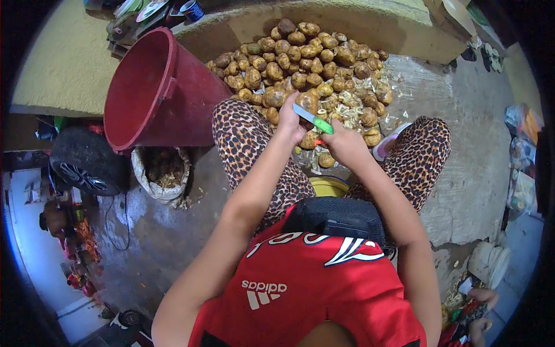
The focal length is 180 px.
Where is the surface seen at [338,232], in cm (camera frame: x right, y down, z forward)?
(9.7, 9.5, 25.8)

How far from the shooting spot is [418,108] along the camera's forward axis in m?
0.628

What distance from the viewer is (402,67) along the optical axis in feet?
2.063

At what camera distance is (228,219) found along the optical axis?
0.320 metres

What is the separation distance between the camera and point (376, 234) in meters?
0.279

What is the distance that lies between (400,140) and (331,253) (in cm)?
35.6

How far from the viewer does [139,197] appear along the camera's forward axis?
1020mm

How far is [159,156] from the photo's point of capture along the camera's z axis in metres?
0.852

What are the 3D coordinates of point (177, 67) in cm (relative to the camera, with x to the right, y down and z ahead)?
(-27.9, -29.5, 38.4)

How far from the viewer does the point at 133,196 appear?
1038 millimetres

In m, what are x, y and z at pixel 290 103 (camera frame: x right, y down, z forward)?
(0.028, -0.140, 0.344)

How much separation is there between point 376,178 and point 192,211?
0.952 meters

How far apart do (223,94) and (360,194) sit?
67.0 cm

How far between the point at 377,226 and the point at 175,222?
107.5 centimetres

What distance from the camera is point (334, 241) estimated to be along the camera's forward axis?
0.243 metres

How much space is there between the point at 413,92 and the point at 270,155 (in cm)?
83.8

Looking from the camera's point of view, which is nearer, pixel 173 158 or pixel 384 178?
pixel 384 178

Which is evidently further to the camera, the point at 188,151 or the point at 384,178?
the point at 188,151

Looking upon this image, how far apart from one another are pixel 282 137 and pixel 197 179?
0.744 m

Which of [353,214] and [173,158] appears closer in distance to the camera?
[353,214]

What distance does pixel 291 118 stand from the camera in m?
0.342
